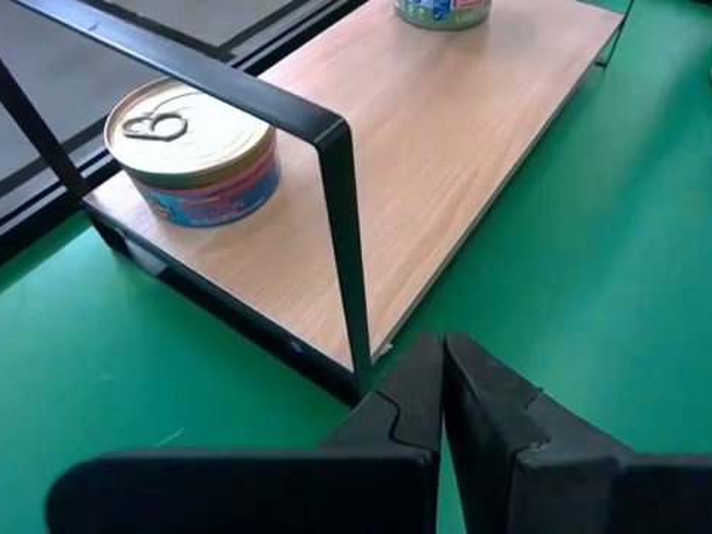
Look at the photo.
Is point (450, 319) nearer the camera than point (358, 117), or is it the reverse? point (450, 319)
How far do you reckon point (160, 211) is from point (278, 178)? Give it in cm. 6.6
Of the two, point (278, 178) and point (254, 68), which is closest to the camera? point (278, 178)
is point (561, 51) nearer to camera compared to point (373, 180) No
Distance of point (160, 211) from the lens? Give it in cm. 27.3
